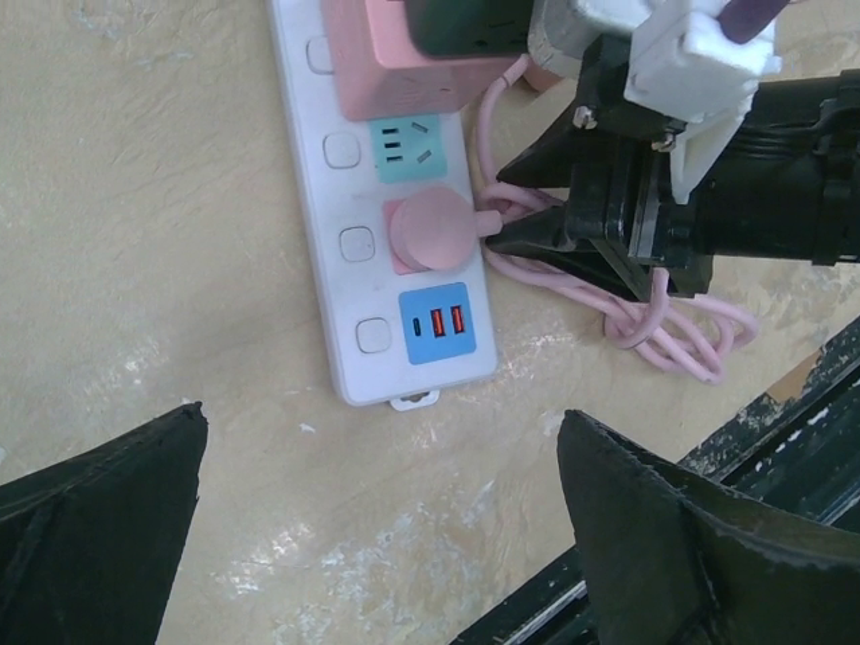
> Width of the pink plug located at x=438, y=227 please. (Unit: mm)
Looks like 39 mm.
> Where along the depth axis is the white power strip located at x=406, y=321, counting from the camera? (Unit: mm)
The camera is 267 mm from the white power strip located at x=406, y=321.
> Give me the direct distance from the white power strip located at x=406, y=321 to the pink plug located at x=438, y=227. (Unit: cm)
The distance is about 4.5 cm.
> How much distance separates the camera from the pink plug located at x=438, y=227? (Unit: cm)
I'd say 25.4 cm.
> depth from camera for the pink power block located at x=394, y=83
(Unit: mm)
It's about 214 mm away.
